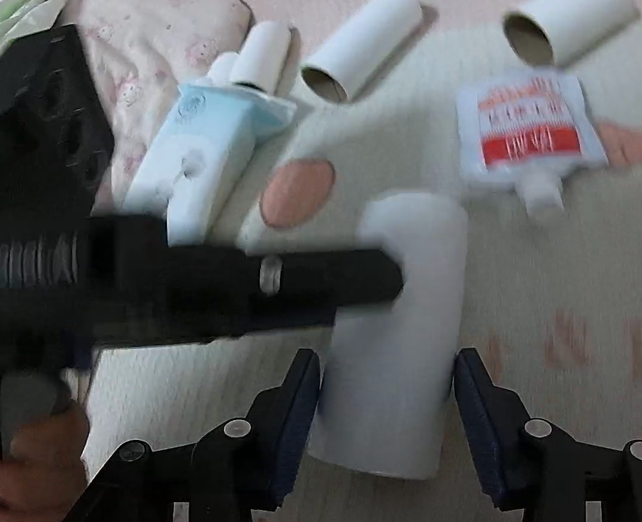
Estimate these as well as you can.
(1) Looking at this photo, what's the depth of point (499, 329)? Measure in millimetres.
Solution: 118 mm from the camera.
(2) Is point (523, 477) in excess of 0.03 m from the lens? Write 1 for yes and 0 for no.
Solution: 1
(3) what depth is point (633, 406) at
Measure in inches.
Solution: I'd estimate 3 in.
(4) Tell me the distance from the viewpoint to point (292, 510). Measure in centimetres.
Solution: That's 13 cm.
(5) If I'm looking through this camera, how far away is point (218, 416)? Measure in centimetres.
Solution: Roughly 17 cm from the viewpoint.
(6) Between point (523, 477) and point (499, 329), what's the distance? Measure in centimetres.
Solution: 7 cm or so.
